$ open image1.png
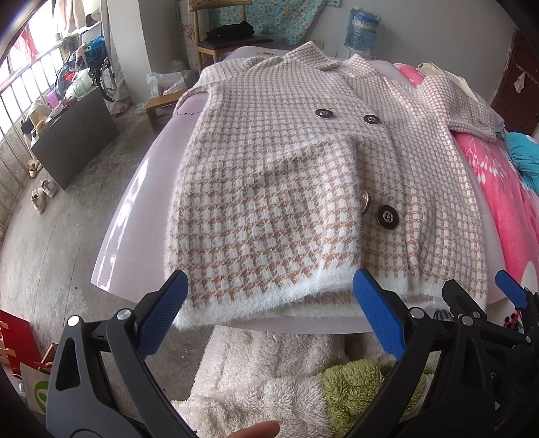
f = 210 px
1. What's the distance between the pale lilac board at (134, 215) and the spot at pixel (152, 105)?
~1.066 meters
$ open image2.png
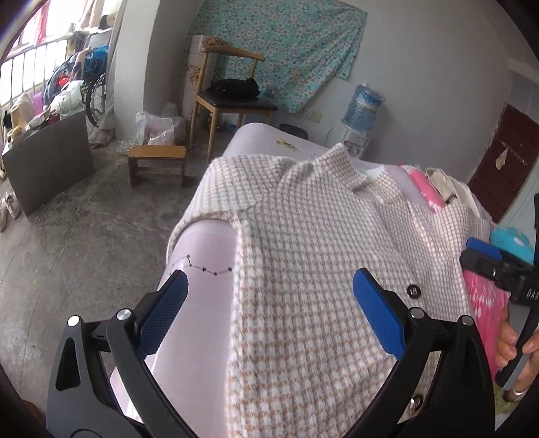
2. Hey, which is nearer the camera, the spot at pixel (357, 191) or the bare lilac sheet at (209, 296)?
The bare lilac sheet at (209, 296)
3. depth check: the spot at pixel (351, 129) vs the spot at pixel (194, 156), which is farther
The spot at pixel (351, 129)
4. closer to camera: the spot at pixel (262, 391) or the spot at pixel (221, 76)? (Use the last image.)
The spot at pixel (262, 391)
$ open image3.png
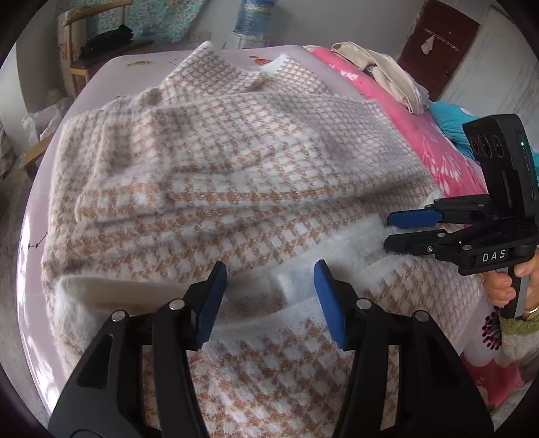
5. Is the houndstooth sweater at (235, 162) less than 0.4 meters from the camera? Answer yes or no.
Yes
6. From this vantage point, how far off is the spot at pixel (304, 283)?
~0.126 meters
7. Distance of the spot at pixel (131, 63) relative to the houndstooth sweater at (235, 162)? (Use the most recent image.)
~0.420 meters
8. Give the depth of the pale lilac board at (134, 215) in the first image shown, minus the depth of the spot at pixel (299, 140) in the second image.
-0.390 meters
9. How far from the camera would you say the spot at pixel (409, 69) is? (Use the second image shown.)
~1.230 meters
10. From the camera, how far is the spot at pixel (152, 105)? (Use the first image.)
~0.916 meters
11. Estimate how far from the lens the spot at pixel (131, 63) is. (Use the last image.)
~0.280 meters
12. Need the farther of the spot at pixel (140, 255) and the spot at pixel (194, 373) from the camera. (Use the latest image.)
The spot at pixel (140, 255)
